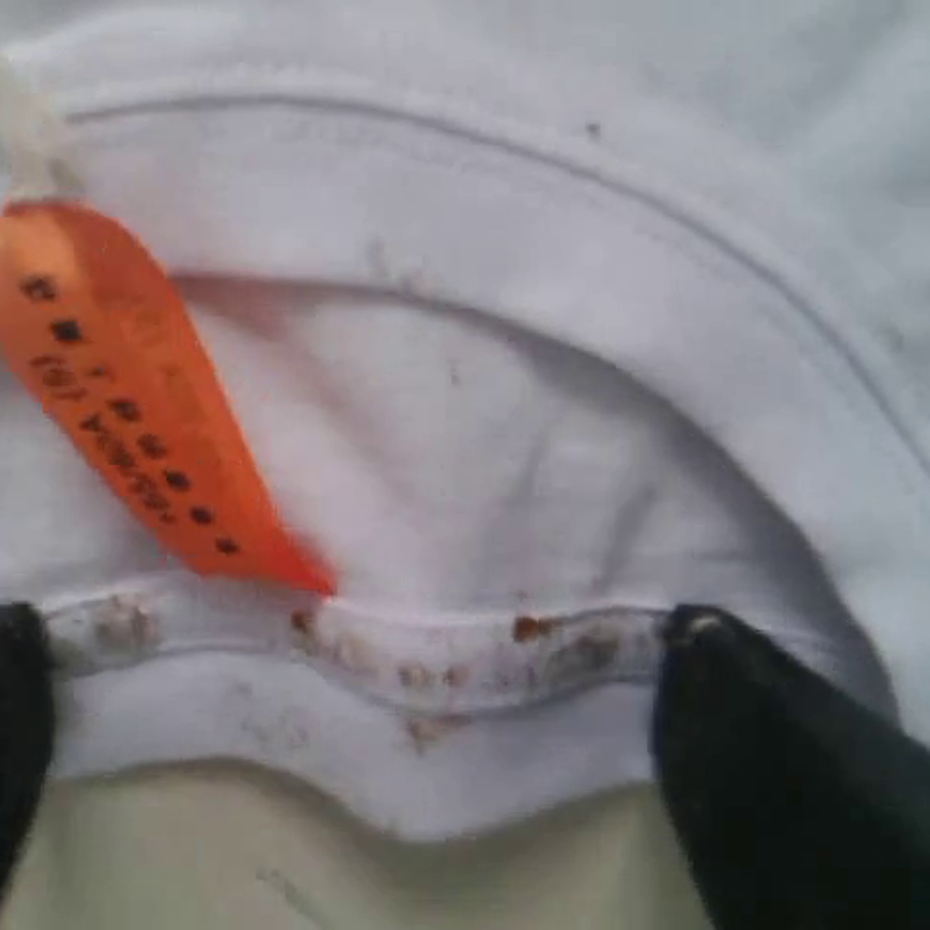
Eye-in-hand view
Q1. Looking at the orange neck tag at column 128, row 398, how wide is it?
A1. ~1.6 cm

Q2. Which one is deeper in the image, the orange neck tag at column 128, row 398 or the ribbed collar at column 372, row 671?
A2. the ribbed collar

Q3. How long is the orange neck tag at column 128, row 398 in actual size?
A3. ~5.0 cm

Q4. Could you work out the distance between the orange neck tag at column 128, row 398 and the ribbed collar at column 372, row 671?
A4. ~4.6 cm

